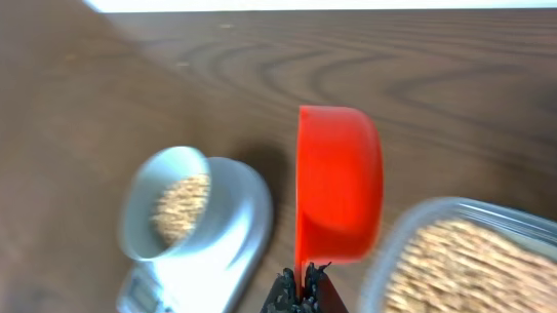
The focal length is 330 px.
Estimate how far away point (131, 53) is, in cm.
70.0
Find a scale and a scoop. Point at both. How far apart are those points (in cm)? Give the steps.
Scale: at (185, 283), depth ≈ 35.9 cm
Scoop: at (340, 190), depth ≈ 9.5 cm
Offset in the image plane ≈ 16.8 cm
Depth offset = 35.9 - 9.5 = 26.4 cm
Distance = √(offset in the image plane² + depth offset²) = √(16.8² + 26.4²) = 31.3 cm
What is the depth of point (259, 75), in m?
0.463
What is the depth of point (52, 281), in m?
0.528
